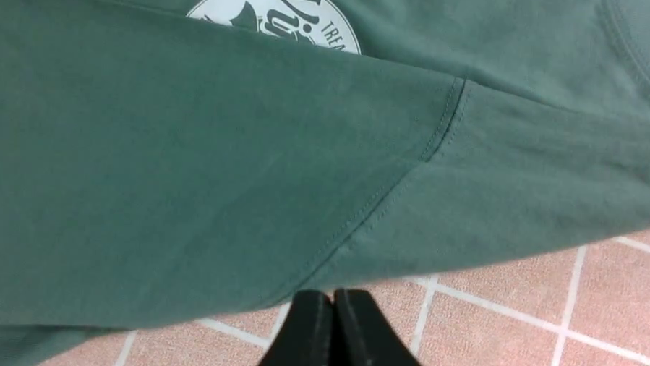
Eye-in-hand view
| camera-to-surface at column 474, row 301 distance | 250 millimeters. |
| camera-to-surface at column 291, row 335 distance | 97 millimeters. |
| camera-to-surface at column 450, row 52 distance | 279 millimeters. |
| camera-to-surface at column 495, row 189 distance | 259 millimeters. |
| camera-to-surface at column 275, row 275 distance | 251 millimeters. |
